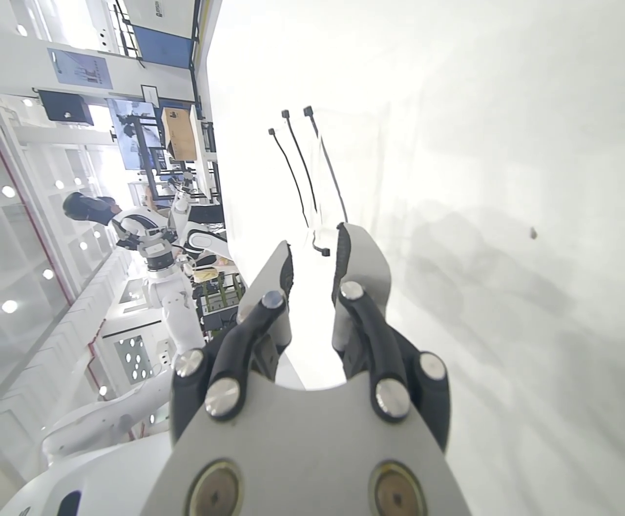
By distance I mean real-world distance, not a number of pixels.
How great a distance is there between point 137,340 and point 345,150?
6.299 m

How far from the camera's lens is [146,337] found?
471.9 centimetres

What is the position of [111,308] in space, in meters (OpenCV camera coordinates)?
(-4.553, 1.377, 4.753)

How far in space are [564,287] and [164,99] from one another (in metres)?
6.072

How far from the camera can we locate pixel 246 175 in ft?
1.417

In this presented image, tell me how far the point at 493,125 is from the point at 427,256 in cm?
6.7

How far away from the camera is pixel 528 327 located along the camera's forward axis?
92 mm

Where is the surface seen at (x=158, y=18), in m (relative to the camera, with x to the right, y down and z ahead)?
(-2.315, -3.315, 3.136)

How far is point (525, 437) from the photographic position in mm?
99

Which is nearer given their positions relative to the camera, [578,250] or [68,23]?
[578,250]

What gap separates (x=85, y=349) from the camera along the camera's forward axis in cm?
404.7

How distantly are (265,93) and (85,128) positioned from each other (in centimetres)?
616.7

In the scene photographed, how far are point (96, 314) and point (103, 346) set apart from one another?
0.662 m

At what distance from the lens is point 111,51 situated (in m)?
3.964

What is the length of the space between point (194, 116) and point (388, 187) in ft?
5.870

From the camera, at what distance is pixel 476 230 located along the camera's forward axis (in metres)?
0.103

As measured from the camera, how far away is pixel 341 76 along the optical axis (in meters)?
0.160

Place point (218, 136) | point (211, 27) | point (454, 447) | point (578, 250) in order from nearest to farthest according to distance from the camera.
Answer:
point (578, 250), point (454, 447), point (218, 136), point (211, 27)

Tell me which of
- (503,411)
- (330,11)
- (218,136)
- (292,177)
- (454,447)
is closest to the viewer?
(503,411)

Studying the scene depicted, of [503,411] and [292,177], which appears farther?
[292,177]

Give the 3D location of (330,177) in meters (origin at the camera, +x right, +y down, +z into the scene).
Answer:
(0.013, -0.060, 0.193)

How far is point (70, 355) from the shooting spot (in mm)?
3728

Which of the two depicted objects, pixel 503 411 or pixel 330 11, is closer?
pixel 503 411
